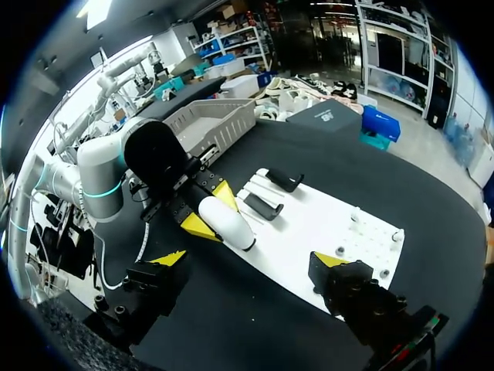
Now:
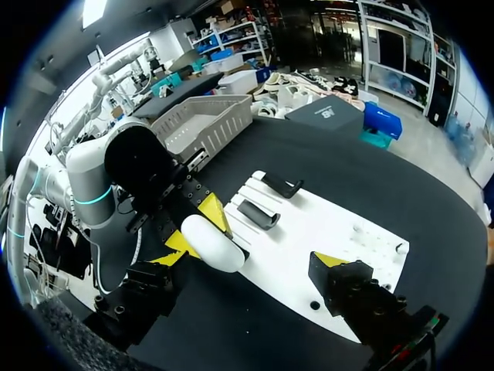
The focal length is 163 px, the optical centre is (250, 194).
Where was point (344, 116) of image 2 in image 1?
[343, 119]
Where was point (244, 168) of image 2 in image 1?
[248, 165]
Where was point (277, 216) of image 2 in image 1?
[280, 206]
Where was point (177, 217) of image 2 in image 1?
[192, 202]
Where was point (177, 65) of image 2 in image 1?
[179, 69]
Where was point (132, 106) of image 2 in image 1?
[134, 109]
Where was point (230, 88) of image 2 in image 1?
[232, 92]
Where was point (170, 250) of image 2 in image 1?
[175, 243]
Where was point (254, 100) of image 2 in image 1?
[256, 104]
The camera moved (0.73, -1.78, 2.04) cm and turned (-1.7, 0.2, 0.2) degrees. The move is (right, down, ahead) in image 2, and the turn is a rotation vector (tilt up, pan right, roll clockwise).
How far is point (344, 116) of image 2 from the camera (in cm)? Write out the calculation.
Match in image 1: (343, 119)
Lens distortion: too large to triangulate
Depth ≈ 53.7 cm
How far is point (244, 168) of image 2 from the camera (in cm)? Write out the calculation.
Match in image 1: (248, 165)
Lens distortion: small
Without the rotation = (248, 165) rotated by (1.7, -0.2, -0.2) degrees = (247, 160)
Shift in y = 160 - 168 = -8 px, too small to triangulate
Depth ≈ 32.8 cm
